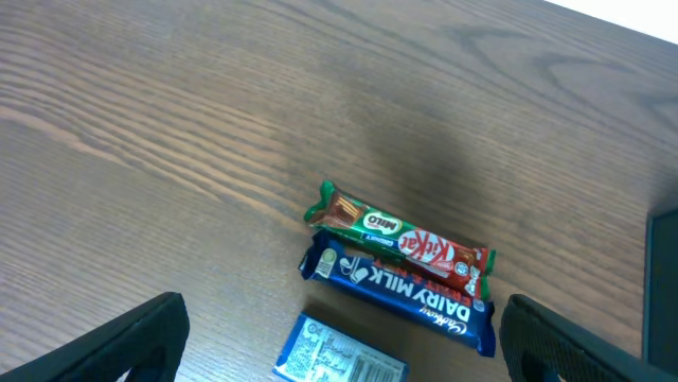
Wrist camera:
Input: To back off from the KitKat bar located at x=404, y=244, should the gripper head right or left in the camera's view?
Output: left
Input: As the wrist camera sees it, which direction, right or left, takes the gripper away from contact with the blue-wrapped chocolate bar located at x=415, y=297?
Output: left
